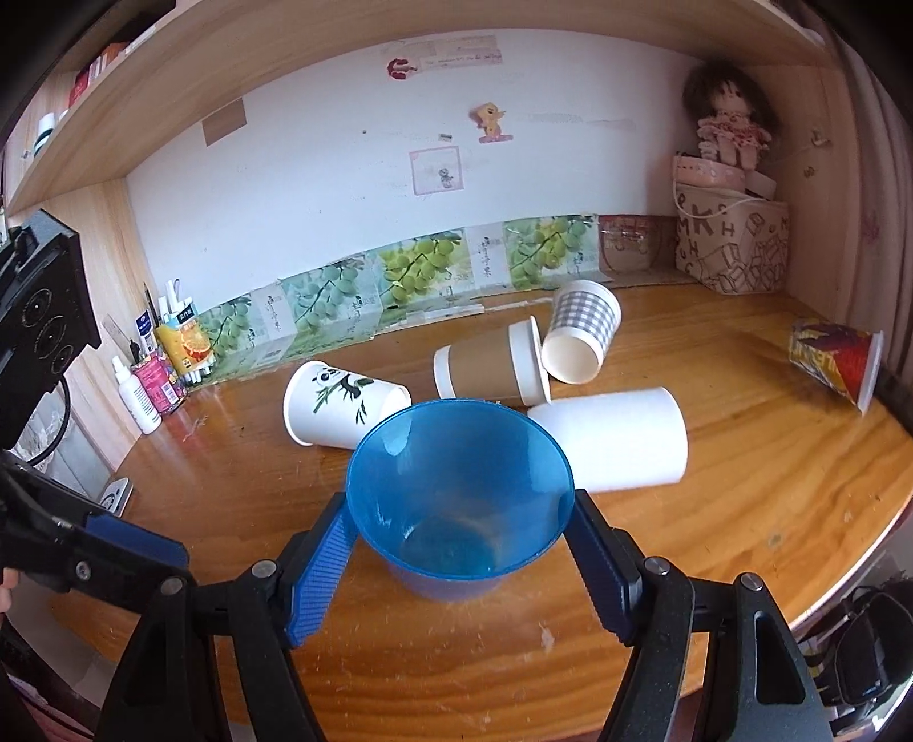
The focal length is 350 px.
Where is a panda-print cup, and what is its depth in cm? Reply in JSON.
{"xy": [342, 406], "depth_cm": 24.2}
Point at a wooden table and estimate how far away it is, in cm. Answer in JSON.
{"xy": [742, 514], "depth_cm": 16.4}
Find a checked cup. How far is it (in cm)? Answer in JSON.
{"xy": [582, 331], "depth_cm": 27.3}
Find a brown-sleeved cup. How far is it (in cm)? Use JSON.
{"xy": [491, 366], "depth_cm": 25.8}
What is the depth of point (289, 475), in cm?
27.1
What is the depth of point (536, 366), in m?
0.243
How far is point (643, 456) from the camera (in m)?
0.168
